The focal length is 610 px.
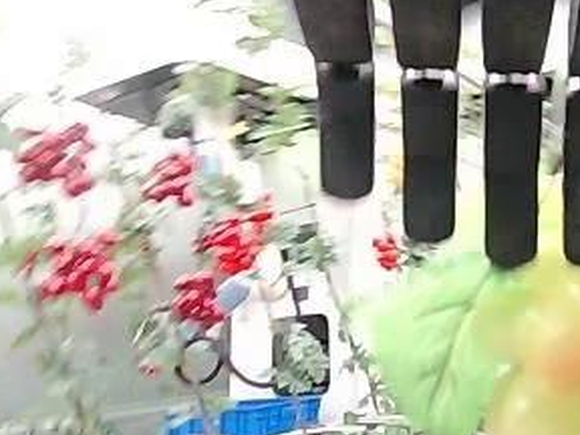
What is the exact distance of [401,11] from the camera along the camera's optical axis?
0.390 feet

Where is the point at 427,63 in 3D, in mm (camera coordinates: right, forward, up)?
(30, 133, 35)

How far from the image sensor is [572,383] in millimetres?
148

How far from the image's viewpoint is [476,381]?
0.162 meters

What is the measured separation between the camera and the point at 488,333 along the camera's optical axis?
159 mm

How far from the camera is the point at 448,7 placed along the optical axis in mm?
115

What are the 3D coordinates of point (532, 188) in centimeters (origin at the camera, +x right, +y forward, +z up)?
(5.6, 13.6, 0.7)

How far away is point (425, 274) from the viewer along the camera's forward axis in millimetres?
177

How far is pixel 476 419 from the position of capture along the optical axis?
0.537ft

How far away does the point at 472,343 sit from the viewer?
0.162 m

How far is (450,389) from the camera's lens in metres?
0.166
